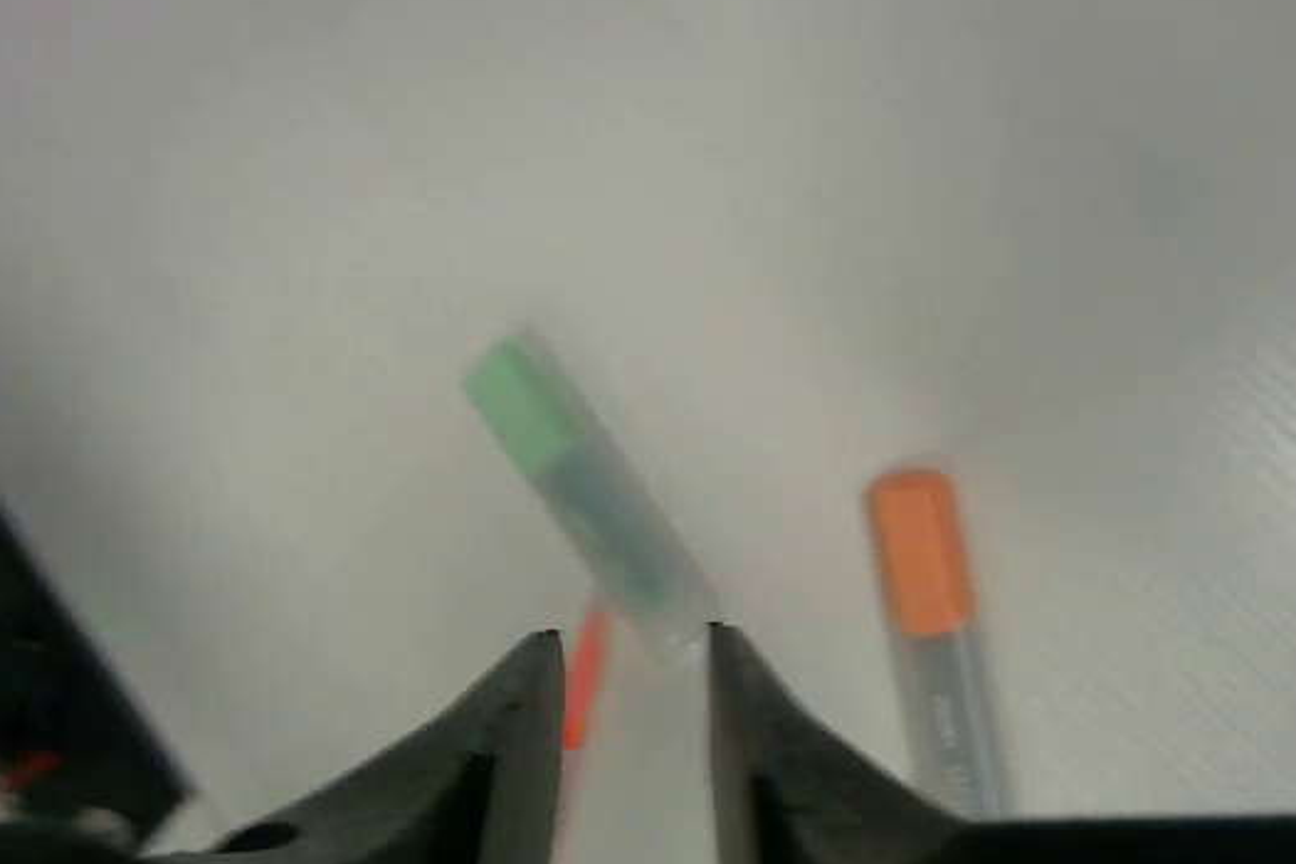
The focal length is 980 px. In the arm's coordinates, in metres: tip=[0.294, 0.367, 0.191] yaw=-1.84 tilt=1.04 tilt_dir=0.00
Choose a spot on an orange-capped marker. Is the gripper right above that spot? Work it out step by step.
Orange-capped marker: pixel (924, 564)
Spot straight below the gripper: (871, 633)
Offset right in the picture: about 0.019 m
Offset up in the picture: about 0.019 m
Picture right, in the arm's axes = (cos(yaw), sin(yaw)) = (cos(-1.84), sin(-1.84)) = (-0.266, -0.964)
Picture up, in the arm's axes = (-sin(yaw), cos(yaw)) = (0.964, -0.266)
Move = offset right * picture right + offset up * picture up = 0.019 * (-0.266, -0.964) + 0.019 * (0.964, -0.266) = (0.013, -0.023) m
New position = tip + move = (0.294, 0.367) + (0.013, -0.023) = (0.307, 0.344) m
Length of the move = sqrt(0.013^2 + (-0.023)^2) = 0.026 m
Lined up (within 0.02 m)? 0.026 >= 0.02, so no
